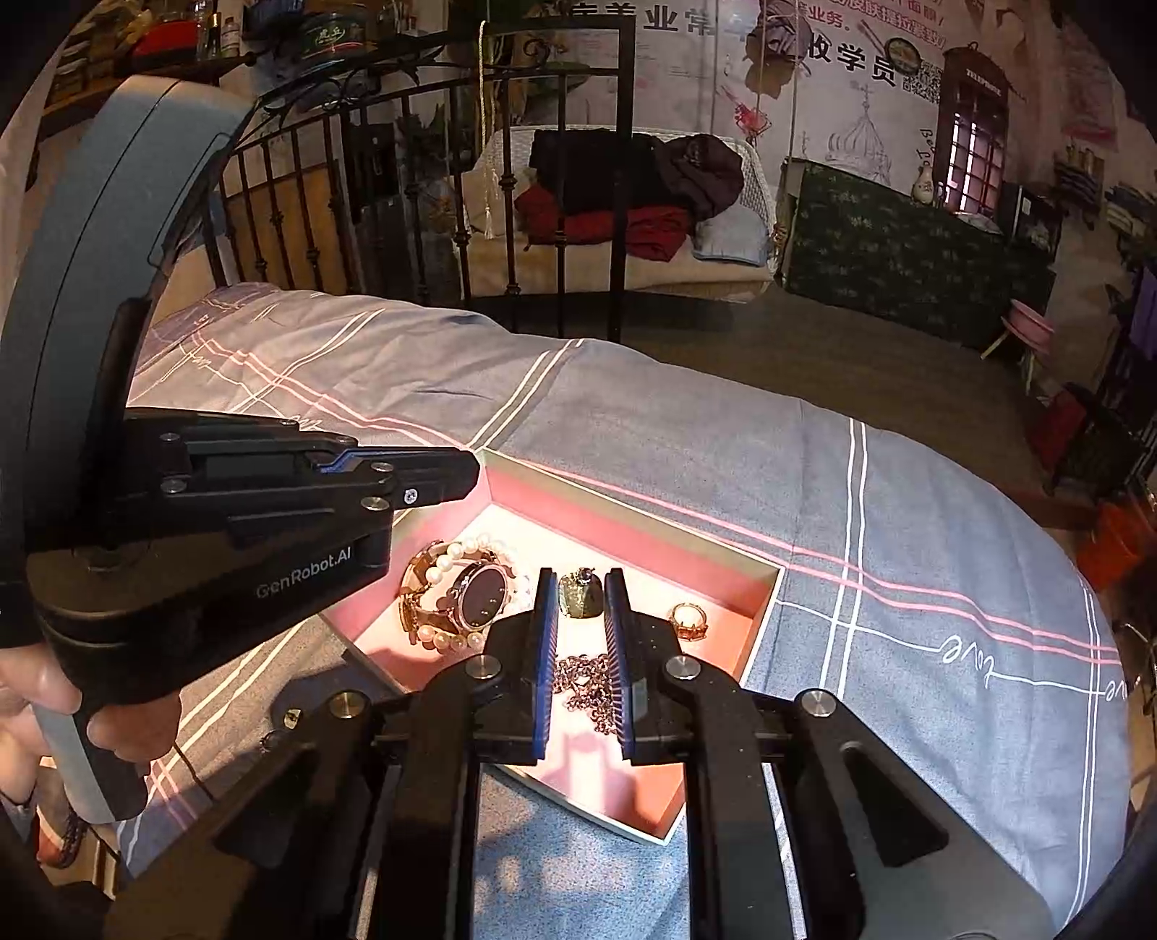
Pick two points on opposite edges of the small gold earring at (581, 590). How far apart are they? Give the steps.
Physical size ≈ 1.5 cm
Opposite edges: (578, 569), (585, 618)
Size in the image = sqrt((585 - 578)^2 + (618 - 569)^2) = 49 px
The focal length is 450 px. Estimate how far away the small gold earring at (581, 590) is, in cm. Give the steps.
Depth = focal length * physical size / size in the image = 450 * 1.5 / 49 = 13.8 cm
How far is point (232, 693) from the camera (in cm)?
18.5
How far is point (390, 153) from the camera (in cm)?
126.1
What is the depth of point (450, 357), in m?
0.480
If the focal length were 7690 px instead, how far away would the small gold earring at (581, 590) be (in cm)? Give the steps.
Depth = focal length * physical size / size in the image = 7690 * 1.5 / 49 = 235.4 cm
